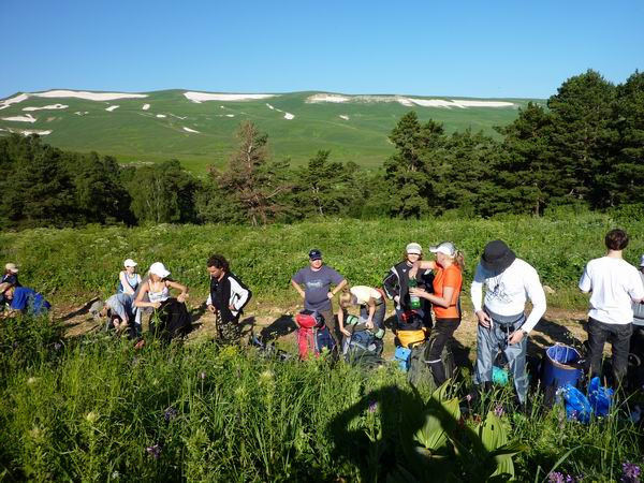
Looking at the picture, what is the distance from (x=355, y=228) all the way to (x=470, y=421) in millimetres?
14640

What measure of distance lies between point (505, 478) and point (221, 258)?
499cm

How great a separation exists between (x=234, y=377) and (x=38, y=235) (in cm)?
1703

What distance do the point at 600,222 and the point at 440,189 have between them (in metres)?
28.2

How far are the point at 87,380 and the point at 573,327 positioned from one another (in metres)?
7.90

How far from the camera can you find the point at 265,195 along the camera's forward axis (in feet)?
147

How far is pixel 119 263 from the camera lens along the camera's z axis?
1229 centimetres

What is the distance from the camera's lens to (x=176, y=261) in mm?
12094

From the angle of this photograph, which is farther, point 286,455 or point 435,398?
point 286,455

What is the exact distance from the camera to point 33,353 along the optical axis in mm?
4250

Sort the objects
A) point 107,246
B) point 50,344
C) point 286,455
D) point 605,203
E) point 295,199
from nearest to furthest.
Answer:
1. point 286,455
2. point 50,344
3. point 107,246
4. point 605,203
5. point 295,199

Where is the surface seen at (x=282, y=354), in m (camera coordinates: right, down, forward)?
(-0.48, 1.39, 5.01)

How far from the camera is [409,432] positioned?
1763mm

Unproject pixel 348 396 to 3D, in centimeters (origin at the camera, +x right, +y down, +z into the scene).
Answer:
(19, 112, 296)

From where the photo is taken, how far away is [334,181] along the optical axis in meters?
54.6

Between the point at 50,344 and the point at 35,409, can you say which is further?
the point at 50,344

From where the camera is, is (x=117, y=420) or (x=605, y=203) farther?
(x=605, y=203)

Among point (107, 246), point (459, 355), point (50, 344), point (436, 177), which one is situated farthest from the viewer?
point (436, 177)

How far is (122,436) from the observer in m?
2.46

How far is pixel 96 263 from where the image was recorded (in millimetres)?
12297

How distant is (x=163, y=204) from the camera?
55.9m

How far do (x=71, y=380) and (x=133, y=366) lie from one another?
57 centimetres

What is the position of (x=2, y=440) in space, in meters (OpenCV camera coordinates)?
(-1.91, 1.19, 2.44)
